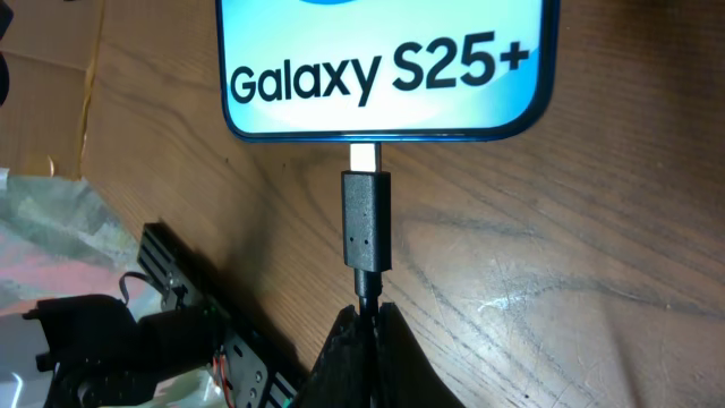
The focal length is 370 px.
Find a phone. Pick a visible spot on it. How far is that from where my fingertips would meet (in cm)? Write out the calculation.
Where the fingertips would meet: at (358, 337), depth ≈ 9.5 cm
Phone: at (346, 69), depth ≈ 6.9 cm
Ahead = object depth - fingertip depth = 6.9 - 9.5 = -2.6 cm
Right of the fingertips ≈ -0.2 cm
Down from the fingertips ≈ -6.0 cm
Straight-line distance = √(ahead² + right² + down²) = √((-2.6)² + (-0.2)² + (-6.0)²) = 6.5 cm
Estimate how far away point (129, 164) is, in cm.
56.6
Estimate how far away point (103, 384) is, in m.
0.266
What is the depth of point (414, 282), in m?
0.260
